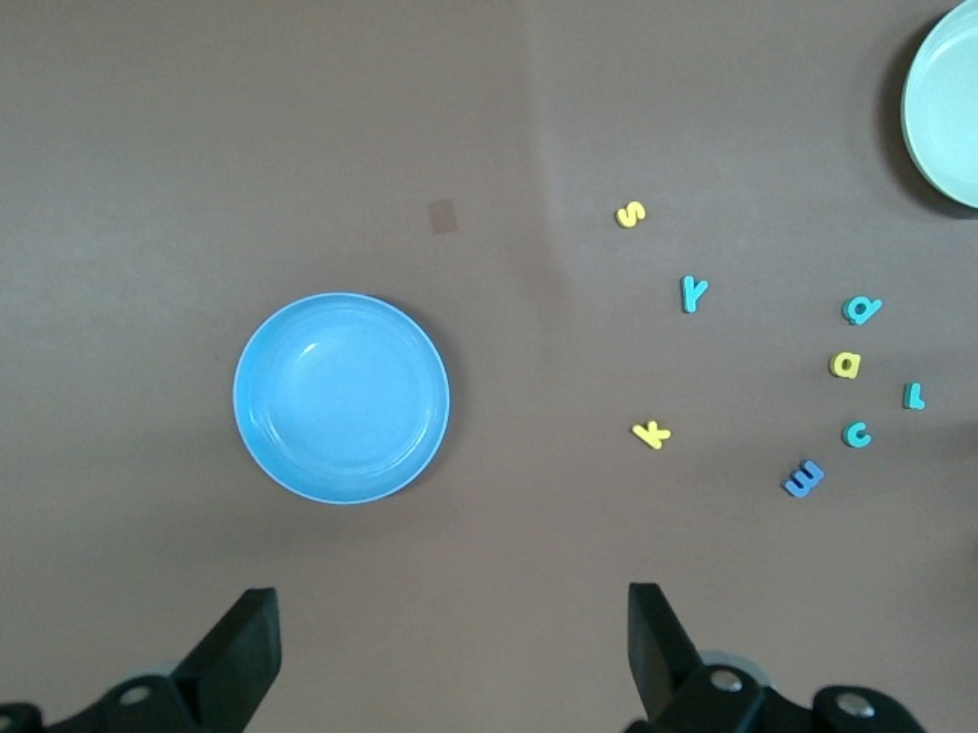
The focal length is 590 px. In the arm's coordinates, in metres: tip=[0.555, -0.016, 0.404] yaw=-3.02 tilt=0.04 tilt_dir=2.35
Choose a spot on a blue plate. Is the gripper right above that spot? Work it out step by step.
Blue plate: pixel (341, 381)
Spot straight below the gripper: (472, 386)
Error right in the image: about -0.125 m
Error up in the image: about 0.009 m
Image right, in the arm's axes = (cos(yaw), sin(yaw)) = (cos(-3.02), sin(-3.02)) = (-0.993, -0.121)
Image up, in the arm's axes = (-sin(yaw), cos(yaw)) = (0.121, -0.993)
Move = error right * image right + error up * image up = -0.125 * (-0.993, -0.121) + 0.009 * (0.121, -0.993) = (0.125, 0.006) m
Goal = tip + move = (0.555, -0.016) + (0.125, 0.006) = (0.680, -0.010) m
Distance to move = sqrt(0.125^2 + 0.006^2) = 0.125 m
Lined up (within 0.02 m)? 0.125 >= 0.02, so no
